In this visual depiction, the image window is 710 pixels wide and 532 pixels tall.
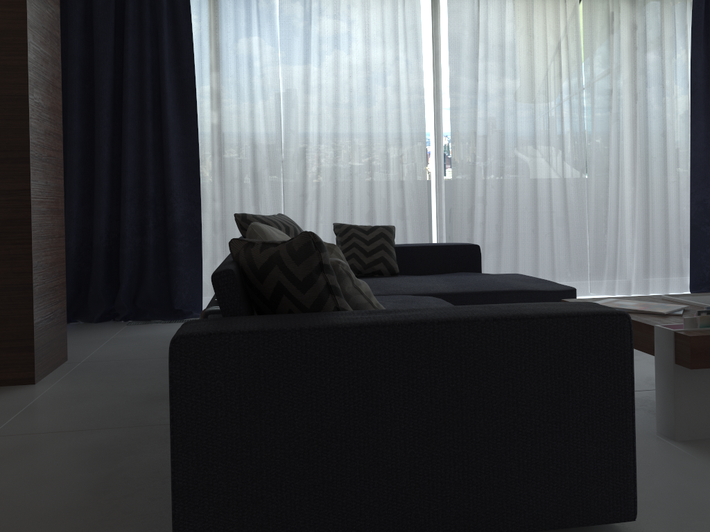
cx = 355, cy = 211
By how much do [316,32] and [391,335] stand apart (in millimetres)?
3740

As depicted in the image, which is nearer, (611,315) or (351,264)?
(611,315)

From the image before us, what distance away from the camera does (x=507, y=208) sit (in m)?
4.80

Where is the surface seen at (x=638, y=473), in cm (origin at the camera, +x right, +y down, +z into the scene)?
(78, 72, 168)

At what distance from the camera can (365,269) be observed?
149 inches

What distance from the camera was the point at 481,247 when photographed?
4.74 metres

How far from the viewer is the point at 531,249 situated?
4.80m

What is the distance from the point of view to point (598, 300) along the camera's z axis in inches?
96.7

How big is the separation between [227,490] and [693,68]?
5119 mm

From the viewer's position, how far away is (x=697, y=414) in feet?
6.26

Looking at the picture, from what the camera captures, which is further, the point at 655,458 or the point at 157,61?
the point at 157,61

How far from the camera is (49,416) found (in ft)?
7.45

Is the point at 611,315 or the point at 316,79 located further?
the point at 316,79

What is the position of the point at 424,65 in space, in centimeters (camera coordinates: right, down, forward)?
(55, -116, 485)

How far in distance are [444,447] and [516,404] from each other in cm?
18

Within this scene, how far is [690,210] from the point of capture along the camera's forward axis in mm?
5004

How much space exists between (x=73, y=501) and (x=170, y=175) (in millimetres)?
3012

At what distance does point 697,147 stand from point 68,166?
4853 mm

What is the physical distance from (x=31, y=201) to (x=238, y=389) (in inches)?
77.1

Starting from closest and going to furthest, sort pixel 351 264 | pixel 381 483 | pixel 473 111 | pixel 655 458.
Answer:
pixel 381 483, pixel 655 458, pixel 351 264, pixel 473 111

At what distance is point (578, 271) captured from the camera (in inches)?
192

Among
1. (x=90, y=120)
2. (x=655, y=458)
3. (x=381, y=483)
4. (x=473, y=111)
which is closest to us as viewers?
(x=381, y=483)

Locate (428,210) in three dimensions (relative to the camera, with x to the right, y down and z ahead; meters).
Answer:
(0.58, 0.00, 4.85)
